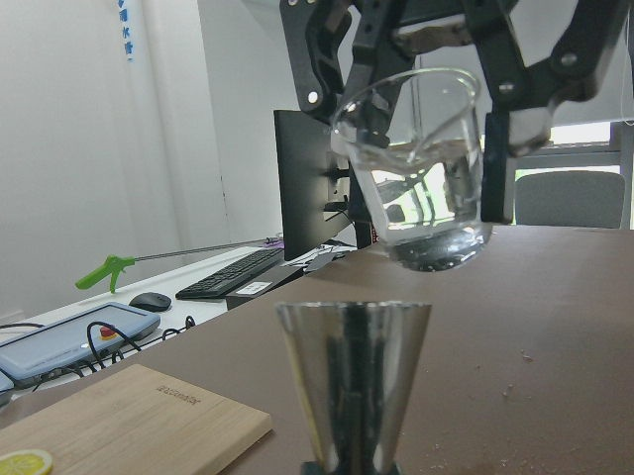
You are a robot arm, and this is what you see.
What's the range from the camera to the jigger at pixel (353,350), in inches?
about 4.9 inches
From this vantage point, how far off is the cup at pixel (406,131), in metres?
about 0.165 metres
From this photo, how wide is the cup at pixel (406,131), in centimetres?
about 4.6 centimetres
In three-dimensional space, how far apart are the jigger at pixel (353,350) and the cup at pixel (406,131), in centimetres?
about 8.3 centimetres
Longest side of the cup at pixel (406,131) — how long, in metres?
about 0.075 metres
